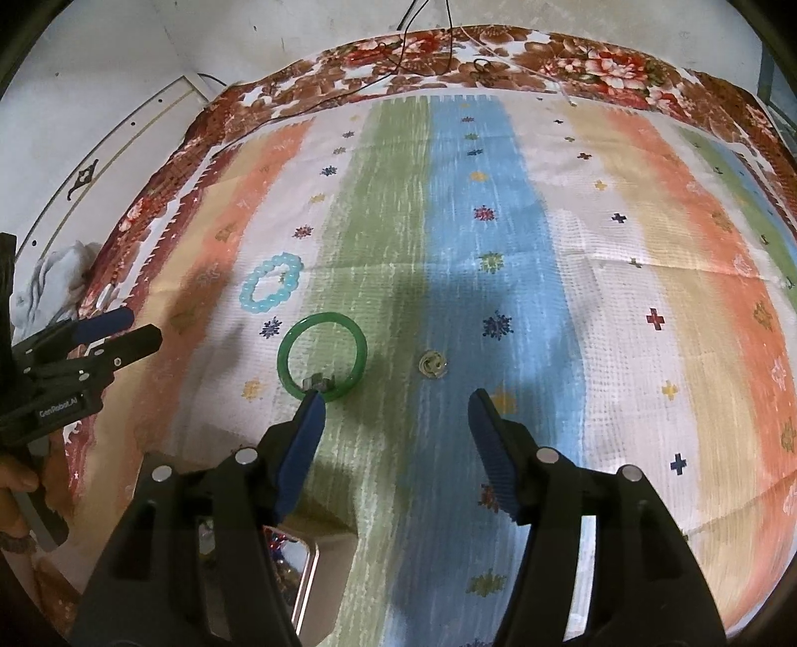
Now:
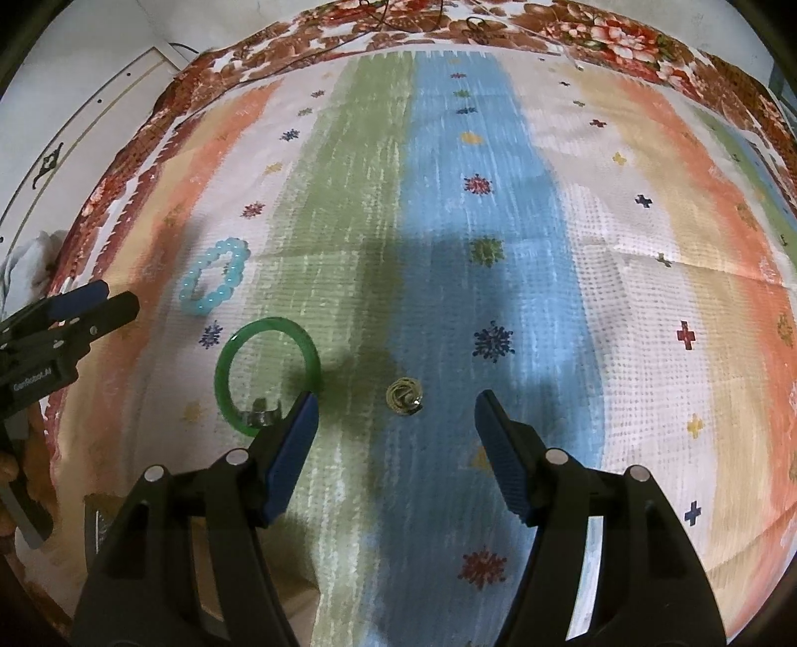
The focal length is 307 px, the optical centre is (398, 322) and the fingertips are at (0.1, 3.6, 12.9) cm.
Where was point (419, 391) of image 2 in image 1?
[443, 360]
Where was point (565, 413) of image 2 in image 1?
[553, 373]
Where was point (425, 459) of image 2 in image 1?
[450, 411]
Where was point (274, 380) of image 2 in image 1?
[328, 359]
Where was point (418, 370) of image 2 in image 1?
[442, 346]
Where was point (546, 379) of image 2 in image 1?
[538, 351]
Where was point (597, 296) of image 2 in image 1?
[576, 291]
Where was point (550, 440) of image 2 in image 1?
[542, 392]
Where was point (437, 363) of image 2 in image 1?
[456, 340]
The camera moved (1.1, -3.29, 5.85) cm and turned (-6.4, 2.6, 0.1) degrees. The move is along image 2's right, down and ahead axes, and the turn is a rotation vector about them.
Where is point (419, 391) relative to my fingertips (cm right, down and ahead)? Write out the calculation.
Match in image 1: (443, 360)
Lens distortion: small
Without the rotation = (443, 360) rotated by (6.4, -2.6, -0.1) degrees = (429, 325)
Disparity in y = 325 − 391 = -66 px
Pixels from centre = 325 − 322 = 3 px
Depth = (focal length × move down − pixels from centre × move ahead) ÷ disparity = (307 × (-3.29) − 3 × 5.85) ÷ (-66) = (-1010.03 − 17.55) ÷ (-66) = -1027.58 ÷ (-66) = 15.6 cm
Right of the camera = (x − centre x) × depth ÷ focal length = (419 − 398) × 15.6 ÷ 307 = 1.1 cm
Down from the camera = (y − centre y) × depth ÷ focal length = (391 − 322) × 15.6 ÷ 307 = 3.5 cm
From the fingertips = (right, down, depth) − fingertips = (1.1, 3.5, 15.6) − (0.1, 3.6, 12.9) = (1.0, -0.1, 2.7) cm
Between the fingers? no
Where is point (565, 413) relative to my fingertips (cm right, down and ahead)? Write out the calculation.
Match in image 1: (553, 373)
Lens distortion: too large to triangulate
Estimated depth ≈ 13.4 cm
Right of the camera ≈ 8.4 cm
Down from the camera ≈ 4.6 cm
From the fingertips = (right, down, depth) − fingertips = (8.4, 4.6, 13.4) − (0.1, 3.6, 12.9) = (8.3, 1.0, 0.5) cm
Between the fingers? no
